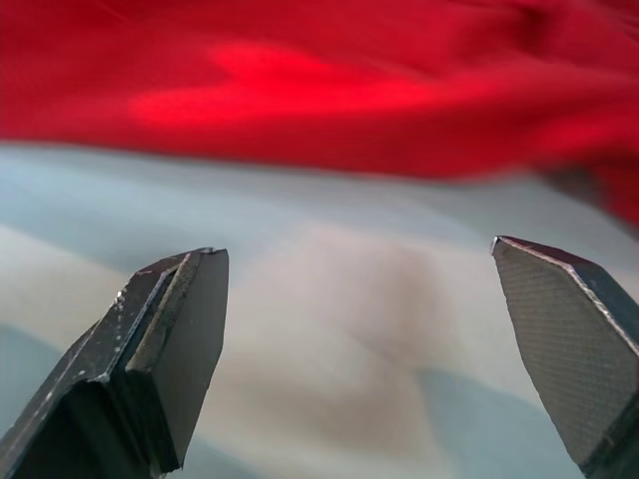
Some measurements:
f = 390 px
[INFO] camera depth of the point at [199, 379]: 7.6 centimetres.
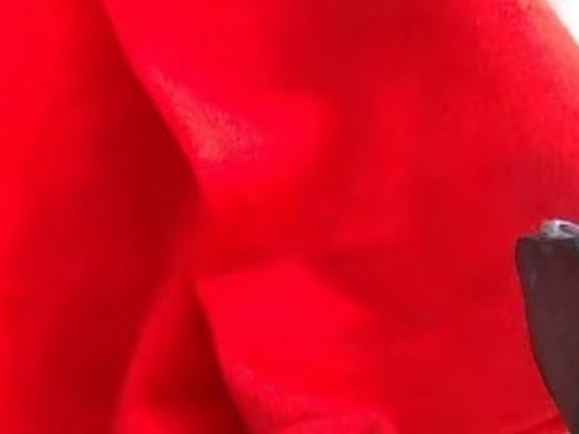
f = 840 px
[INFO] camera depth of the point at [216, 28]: 13.1 centimetres.
